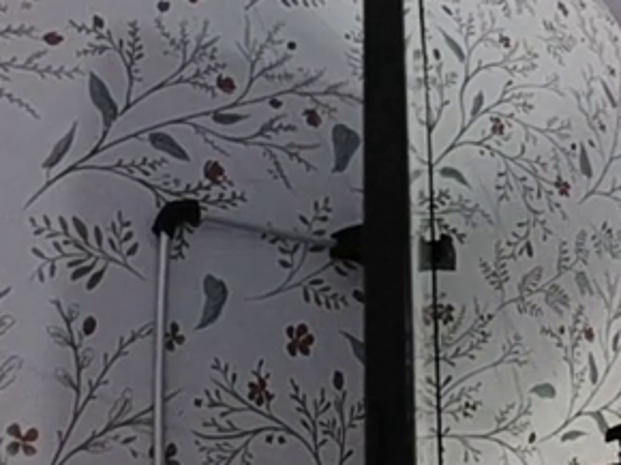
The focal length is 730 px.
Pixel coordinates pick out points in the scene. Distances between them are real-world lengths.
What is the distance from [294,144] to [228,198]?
0.186 feet

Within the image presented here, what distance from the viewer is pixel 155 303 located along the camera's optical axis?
0.32 metres

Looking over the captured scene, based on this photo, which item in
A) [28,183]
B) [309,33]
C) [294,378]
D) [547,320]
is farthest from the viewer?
[547,320]

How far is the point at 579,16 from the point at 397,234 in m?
0.65

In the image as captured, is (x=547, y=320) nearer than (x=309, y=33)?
No

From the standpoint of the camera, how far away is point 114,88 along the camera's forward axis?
0.34 metres

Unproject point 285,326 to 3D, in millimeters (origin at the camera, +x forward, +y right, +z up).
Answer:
(358, -12, -46)

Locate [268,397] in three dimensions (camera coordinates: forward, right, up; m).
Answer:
(0.339, -0.020, -0.078)

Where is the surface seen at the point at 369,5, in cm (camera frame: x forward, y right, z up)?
(10.0, 0.8, 3.2)

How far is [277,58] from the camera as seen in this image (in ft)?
1.35

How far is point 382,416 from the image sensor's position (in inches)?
3.28

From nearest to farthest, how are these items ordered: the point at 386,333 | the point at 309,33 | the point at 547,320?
the point at 386,333, the point at 309,33, the point at 547,320

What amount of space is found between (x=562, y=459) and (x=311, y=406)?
0.19 metres

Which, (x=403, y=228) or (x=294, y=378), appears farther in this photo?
(x=294, y=378)

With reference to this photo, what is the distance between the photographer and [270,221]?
37.3 centimetres

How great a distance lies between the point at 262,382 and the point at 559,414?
220 mm

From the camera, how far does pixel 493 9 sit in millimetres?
561

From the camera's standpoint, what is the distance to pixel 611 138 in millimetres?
602

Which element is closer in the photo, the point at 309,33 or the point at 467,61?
the point at 309,33

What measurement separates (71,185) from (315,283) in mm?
134

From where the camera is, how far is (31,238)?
299mm

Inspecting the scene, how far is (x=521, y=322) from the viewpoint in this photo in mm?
456

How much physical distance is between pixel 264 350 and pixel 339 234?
8.3 centimetres
